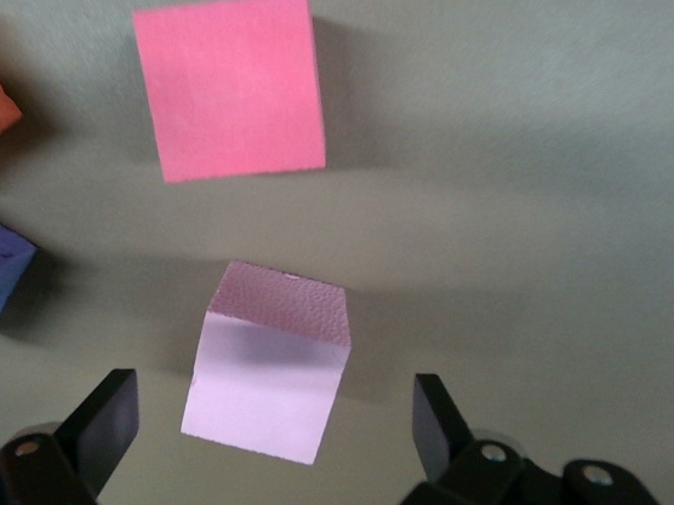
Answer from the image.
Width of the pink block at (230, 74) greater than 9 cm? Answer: no
